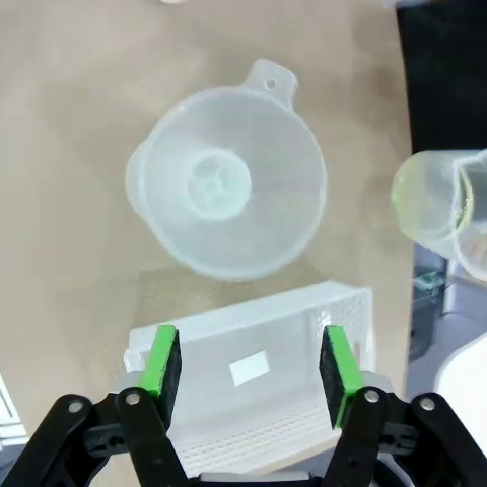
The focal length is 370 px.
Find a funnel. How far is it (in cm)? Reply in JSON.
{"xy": [226, 198], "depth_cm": 24.0}
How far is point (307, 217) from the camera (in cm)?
20.0
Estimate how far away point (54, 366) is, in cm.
37.7
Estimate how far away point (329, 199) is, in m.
0.46
